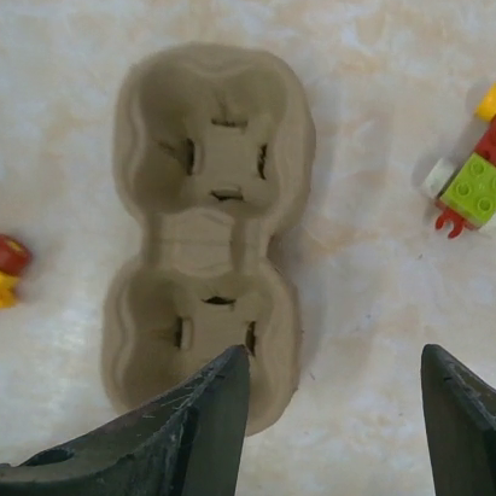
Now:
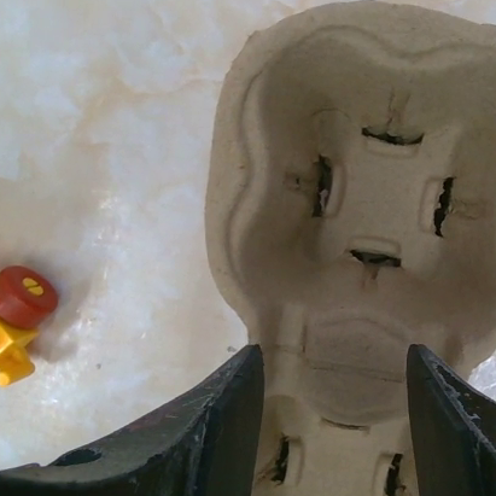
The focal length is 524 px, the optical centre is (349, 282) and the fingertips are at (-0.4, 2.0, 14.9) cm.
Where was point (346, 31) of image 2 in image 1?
[180, 59]
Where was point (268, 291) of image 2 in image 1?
[153, 207]
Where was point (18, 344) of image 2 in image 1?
[7, 281]
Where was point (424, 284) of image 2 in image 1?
[253, 204]
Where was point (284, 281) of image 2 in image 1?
[165, 205]
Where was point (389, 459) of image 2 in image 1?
[247, 324]
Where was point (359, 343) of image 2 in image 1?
[203, 227]
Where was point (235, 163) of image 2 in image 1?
[127, 133]
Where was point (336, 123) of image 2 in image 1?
[195, 118]
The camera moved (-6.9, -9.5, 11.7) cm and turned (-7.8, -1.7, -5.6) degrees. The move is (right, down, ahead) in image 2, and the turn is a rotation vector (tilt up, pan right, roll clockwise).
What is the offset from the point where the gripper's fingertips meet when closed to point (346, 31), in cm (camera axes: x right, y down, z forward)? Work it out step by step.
Same point in image 1: (180, 59)
Lens distortion: small
With the camera's turn undone = (180, 59) rotated by (7.8, 1.7, 5.6) degrees = (213, -45)
Parallax in x = 213 - 346 = -133 px
Pixels from centre = 213 - 349 = -136 px
Depth = (focal length * move right - pixels from centre * move ahead) / parallax = (524 * (-6.9) - (-136) * 11.7) / (-133) = (-3615.6 - (-1591.2)) / (-133) = -2024.4 / (-133) = 15.2 cm
Right of the camera = (x - centre x) * depth / focal length = (346 - 349) * 15.2 / 524 = -0.1 cm
Down from the camera = (y - centre y) * depth / focal length = (31 - 282) * 15.2 / 524 = -7.3 cm
Offset = (right, down, depth) - fingertips = (-0.1, -7.3, 15.2) - (-0.4, 2.0, 14.9) = (0.3, -9.3, 0.3) cm
Between the fingers? no
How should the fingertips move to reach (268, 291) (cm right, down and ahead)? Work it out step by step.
Same point in image 1: (153, 207)
Lens distortion: small
With the camera's turn undone = (153, 207) rotated by (7.8, 1.7, 5.6) degrees = (177, 115)
Parallax in y = 115 - 291 = -176 px
Pixels from centre = 115 - 282 = -167 px
Depth = (focal length * move down - pixels from centre * move ahead) / parallax = (524 * (-9.5) - (-167) * 11.7) / (-176) = (-4978 - (-1953.9)) / (-176) = -3024.1 / (-176) = 17.2 cm
Right of the camera = (x - centre x) * depth / focal length = (268 - 349) * 17.2 / 524 = -2.7 cm
Down from the camera = (y - centre y) * depth / focal length = (291 - 282) * 17.2 / 524 = 0.3 cm
Offset = (right, down, depth) - fingertips = (-2.7, 0.3, 17.2) - (-0.4, 2.0, 14.9) = (-2.3, -1.7, 2.3) cm
Between the fingers? no
